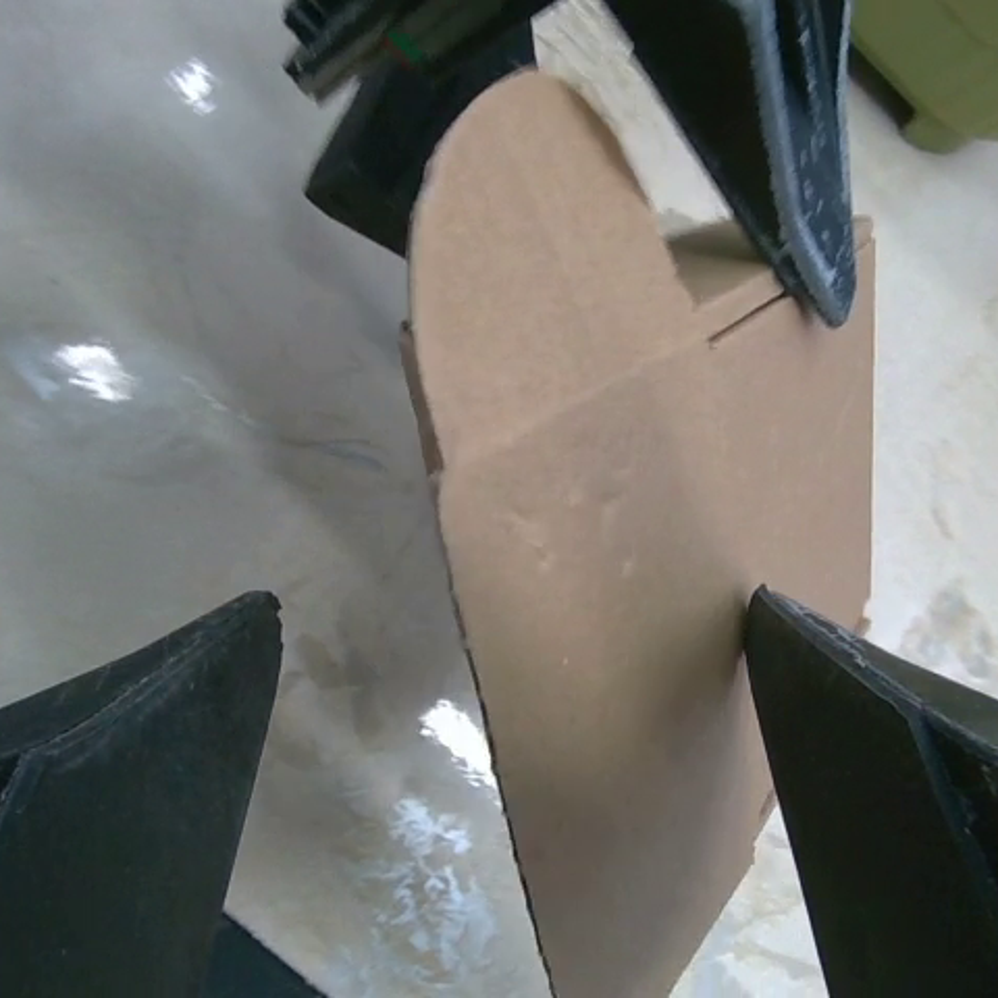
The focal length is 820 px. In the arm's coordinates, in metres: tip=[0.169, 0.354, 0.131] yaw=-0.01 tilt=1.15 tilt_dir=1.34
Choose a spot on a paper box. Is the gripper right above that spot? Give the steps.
Paper box: at (647, 435)
Going straight down, the gripper lands at: (509, 610)
Error right in the picture ≈ 0.001 m
Error up in the picture ≈ 0.020 m
Picture right, in the arm's axes = (cos(yaw), sin(yaw)) = (cos(-0.01), sin(-0.01)) = (1.000, -0.010)
Picture up, in the arm's axes = (-sin(yaw), cos(yaw)) = (0.010, 1.000)
Move = error right × picture right + error up × picture up = 0.001 × (1.000, -0.010) + 0.020 × (0.010, 1.000) = (0.001, 0.020) m
Target = tip + move = (0.169, 0.354) + (0.001, 0.020) = (0.170, 0.374) m
Distance to move = √(0.001² + 0.020²) = 0.02002 m
Lined up (within 0.02 m)? 0.02002 ≥ 0.02, so no
